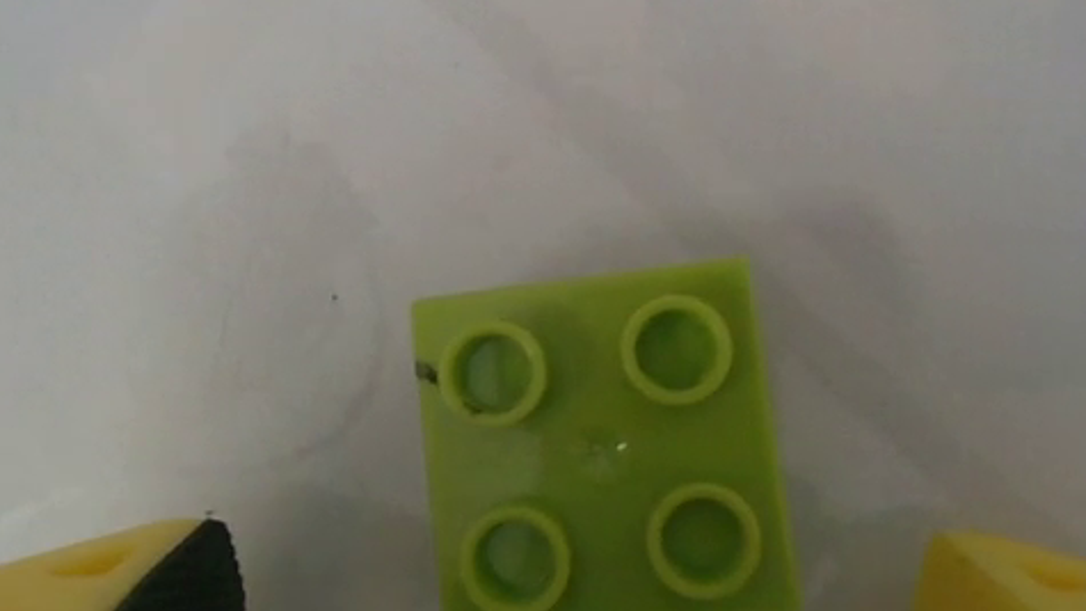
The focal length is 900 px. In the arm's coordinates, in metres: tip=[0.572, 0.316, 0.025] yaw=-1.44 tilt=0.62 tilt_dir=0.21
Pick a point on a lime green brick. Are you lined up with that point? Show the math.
Lime green brick: at (602, 451)
Going straight down, the gripper lands at: (575, 566)
Error right in the image ≈ 0.004 m
Error up in the image ≈ 0.013 m
Image right, in the arm's axes = (cos(yaw), sin(yaw)) = (cos(-1.44), sin(-1.44)) = (0.130, -0.991)
Image up, in the arm's axes = (-sin(yaw), cos(yaw)) = (0.991, 0.130)
Move = error right × image right + error up × image up = 0.004 × (0.130, -0.991) + 0.013 × (0.991, 0.130) = (0.013, -0.002) m
Target = tip + move = (0.572, 0.316) + (0.013, -0.002) = (0.585, 0.314) m
Distance to move = √(0.013² + (-0.002)²) = 0.013 m
Lined up (within 0.02 m)? 0.013 < 0.02, so yes
